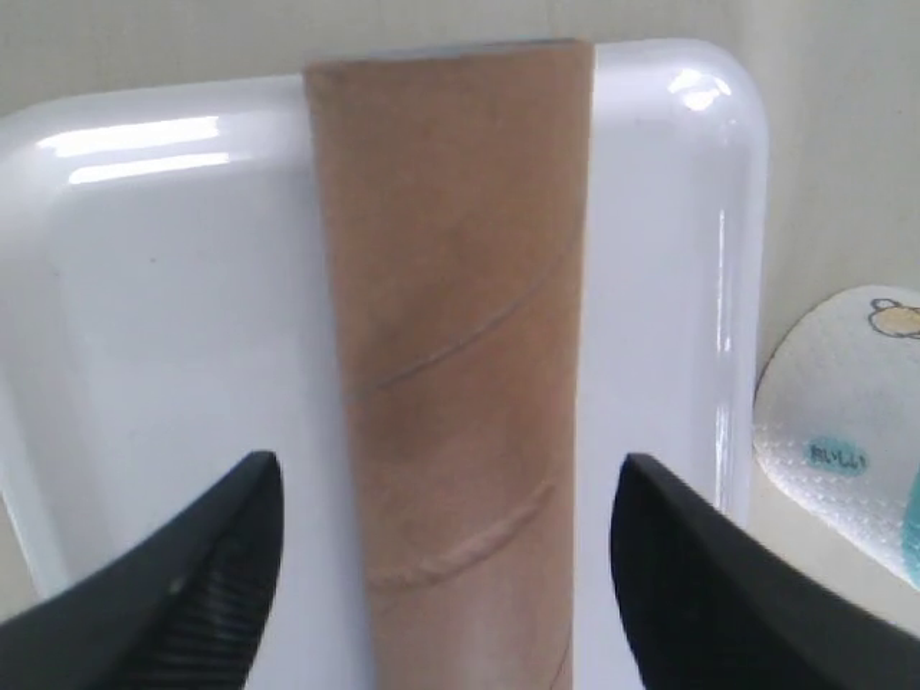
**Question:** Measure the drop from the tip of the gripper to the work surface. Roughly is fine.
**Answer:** 2 inches

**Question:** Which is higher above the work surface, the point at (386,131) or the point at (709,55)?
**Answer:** the point at (386,131)

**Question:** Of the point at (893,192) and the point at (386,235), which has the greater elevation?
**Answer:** the point at (386,235)

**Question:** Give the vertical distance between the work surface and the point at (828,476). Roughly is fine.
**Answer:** 1 inch

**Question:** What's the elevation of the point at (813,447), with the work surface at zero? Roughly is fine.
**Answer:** 1 inch

